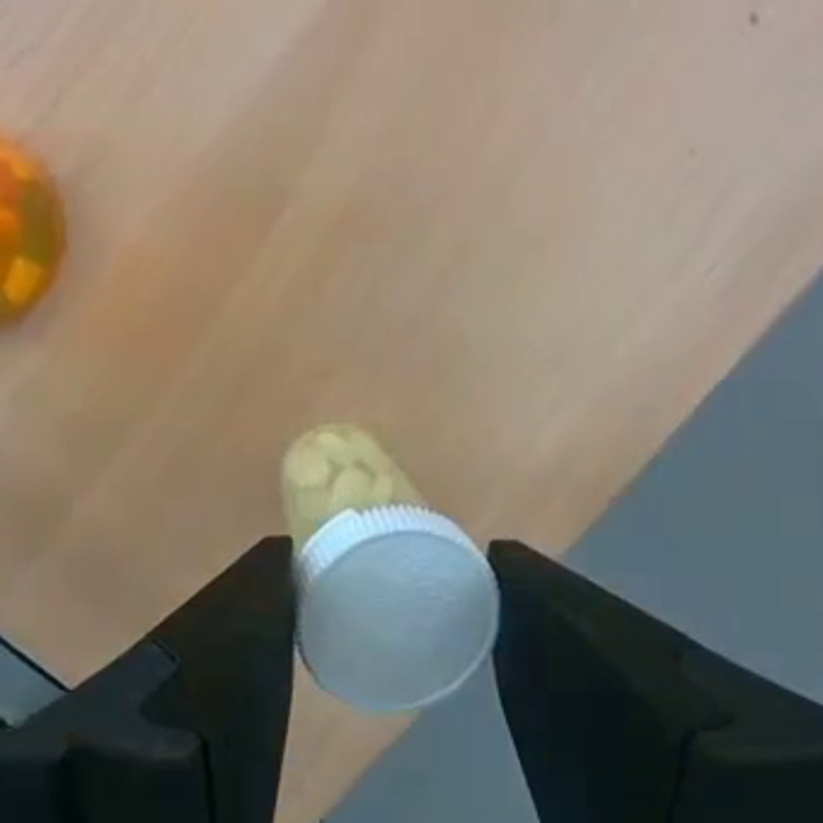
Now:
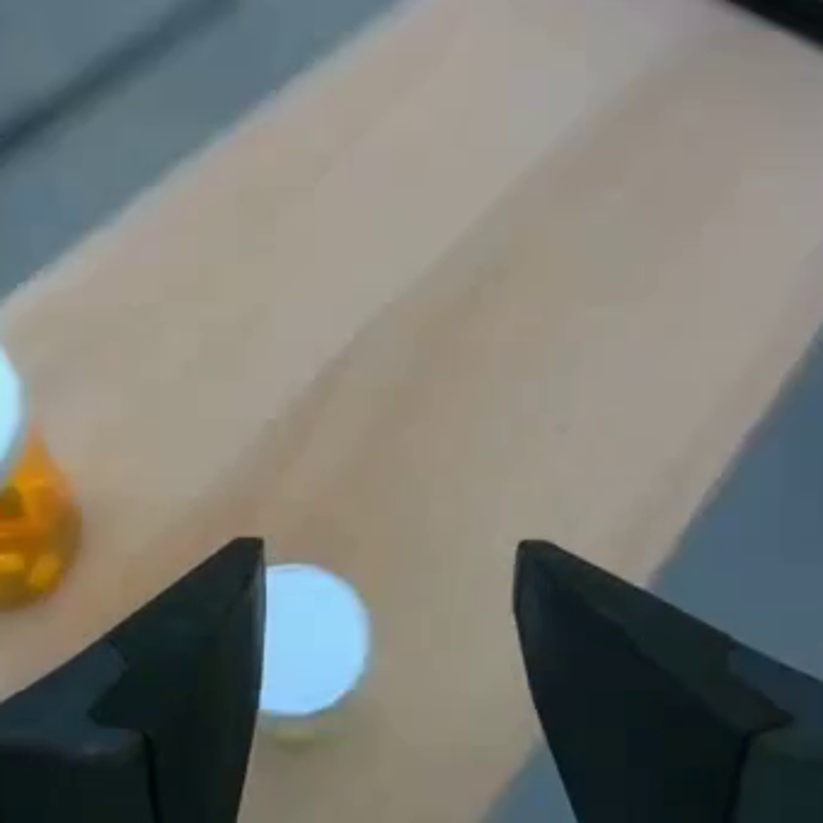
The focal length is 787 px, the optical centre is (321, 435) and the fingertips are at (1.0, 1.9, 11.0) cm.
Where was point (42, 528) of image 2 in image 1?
[8, 222]
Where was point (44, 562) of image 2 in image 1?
[21, 268]
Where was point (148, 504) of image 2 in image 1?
[138, 172]
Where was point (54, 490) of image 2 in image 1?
[6, 164]
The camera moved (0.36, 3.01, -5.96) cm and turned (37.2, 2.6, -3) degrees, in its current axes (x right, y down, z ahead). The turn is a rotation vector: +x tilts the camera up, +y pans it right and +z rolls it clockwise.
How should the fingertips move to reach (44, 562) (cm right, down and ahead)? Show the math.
Same point in image 1: (21, 268)
Lens distortion: small
With the camera's turn undone = (21, 268) rotated by (-37.2, -2.6, 3) degrees = (-51, 788)
Disparity in y = 788 − 562 = 226 px
Pixels from centre = 788 − 435 = 353 px
Depth = (focal length × move down − pixels from centre × move ahead) ÷ disparity = (787 × 3.01 − 353 × (-5.96)) ÷ 226 = (2368.87 − (-2103.88)) ÷ 226 = 4472.75 ÷ 226 = 19.8 cm
Right of the camera = (x − centre x) × depth ÷ focal length = (44 − 321) × 19.8 ÷ 787 = -7.0 cm
Down from the camera = (y − centre y) × depth ÷ focal length = (562 − 435) × 19.8 ÷ 787 = 3.2 cm
Offset = (right, down, depth) − fingertips = (-7.0, 3.2, 19.8) − (1.0, 1.9, 11.0) = (-8.0, 1.3, 8.8) cm
Would the fingertips close on that exact spot? no
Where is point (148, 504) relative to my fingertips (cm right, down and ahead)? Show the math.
Same point in image 1: (138, 172)
Lens distortion: small
With the camera's turn undone = (138, 172) rotated by (-37.2, -2.6, 3) degrees = (100, 691)
Disparity in y = 691 − 504 = 187 px
Pixels from centre = 691 − 435 = 256 px
Depth = (focal length × move down − pixels from centre × move ahead) ÷ disparity = (787 × 3.01 − 256 × (-5.96)) ÷ 187 = (2368.87 − (-1525.76)) ÷ 187 = 3894.63 ÷ 187 = 20.8 cm
Right of the camera = (x − centre x) × depth ÷ focal length = (148 − 321) × 20.8 ÷ 787 = -4.6 cm
Down from the camera = (y − centre y) × depth ÷ focal length = (504 − 435) × 20.8 ÷ 787 = 1.8 cm
Offset = (right, down, depth) − fingertips = (-4.6, 1.8, 20.8) − (1.0, 1.9, 11.0) = (-5.6, -0.1, 9.8) cm
Would the fingertips close on that exact spot? no
